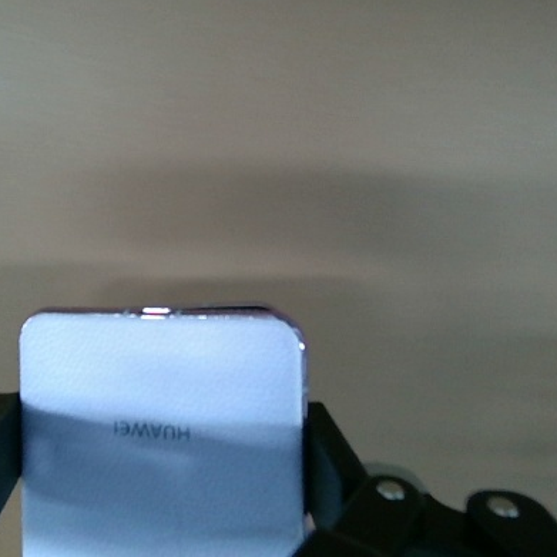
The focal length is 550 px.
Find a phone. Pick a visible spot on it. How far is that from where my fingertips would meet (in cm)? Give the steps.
Where the fingertips would meet: pixel (166, 418), depth ≈ 16.4 cm
Phone: pixel (163, 413), depth ≈ 13.5 cm
Ahead = object depth − fingertip depth = 13.5 − 16.4 = -2.9 cm
Right of the fingertips ≈ 0.1 cm
Down from the fingertips ≈ -1.2 cm
Straight-line distance = √(ahead² + right² + down²) = √((-2.9)² + 0.1² + (-1.2)²) = 3.1 cm
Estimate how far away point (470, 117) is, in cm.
21.3
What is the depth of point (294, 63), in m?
0.206
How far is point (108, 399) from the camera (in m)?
0.137
